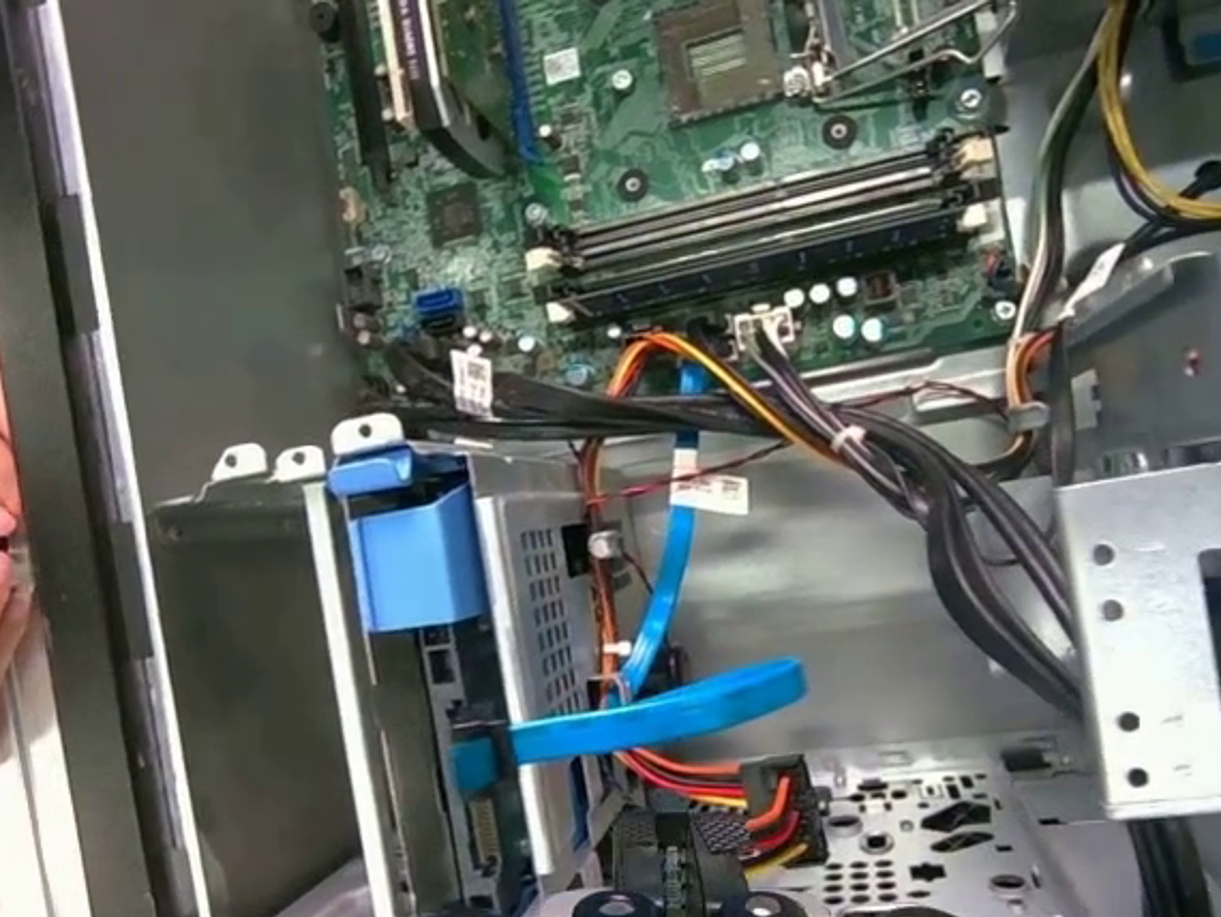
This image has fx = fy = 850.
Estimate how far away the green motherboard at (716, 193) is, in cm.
31.5
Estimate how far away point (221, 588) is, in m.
0.246
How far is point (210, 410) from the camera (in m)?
0.237
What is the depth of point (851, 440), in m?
0.241
